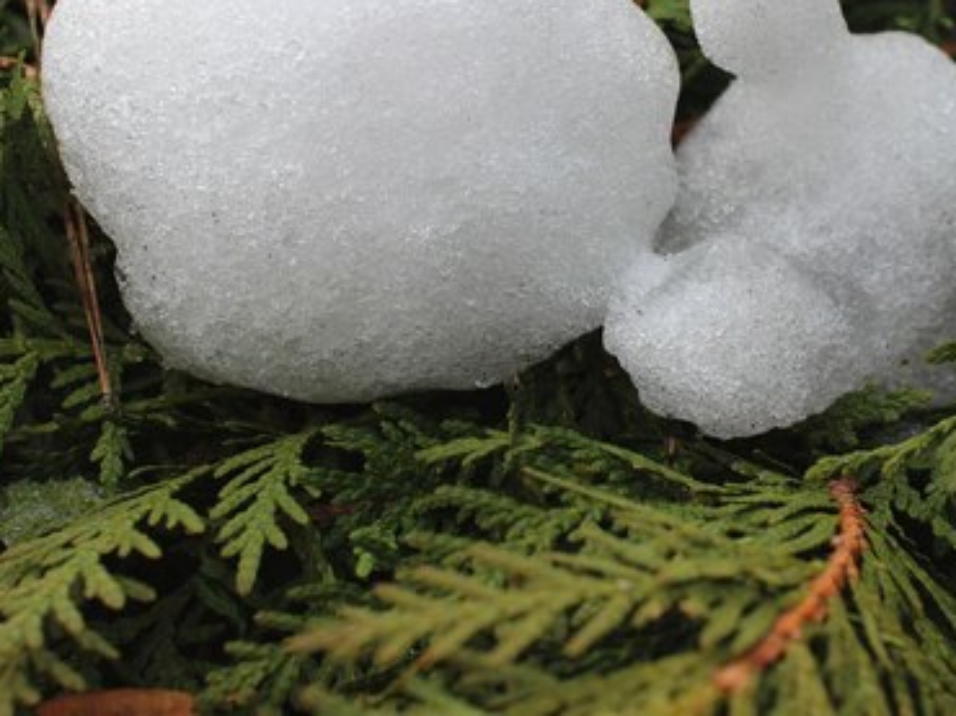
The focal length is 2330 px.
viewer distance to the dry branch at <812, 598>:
0.243 m
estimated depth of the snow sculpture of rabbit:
0.262 m
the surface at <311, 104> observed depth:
0.255 m
